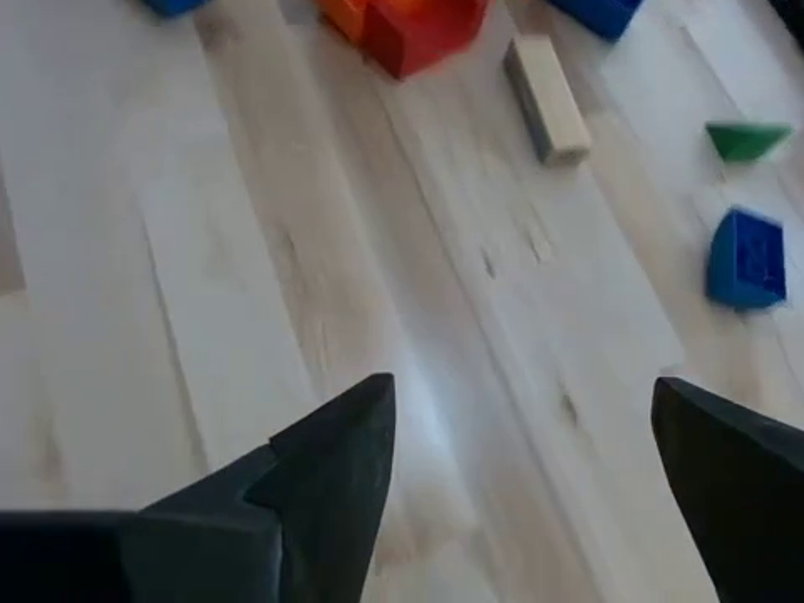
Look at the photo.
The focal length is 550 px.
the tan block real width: 0.029 m
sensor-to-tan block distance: 0.293 m
